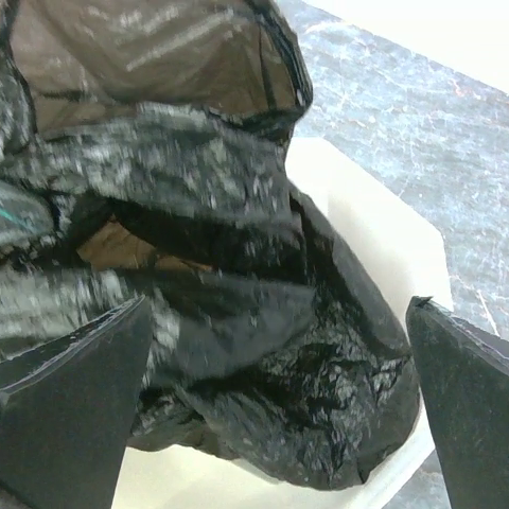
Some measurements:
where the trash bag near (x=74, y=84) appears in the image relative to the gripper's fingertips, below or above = above
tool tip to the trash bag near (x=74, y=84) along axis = 7 cm
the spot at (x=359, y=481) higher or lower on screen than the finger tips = lower
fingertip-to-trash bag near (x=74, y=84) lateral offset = 7 cm to the left
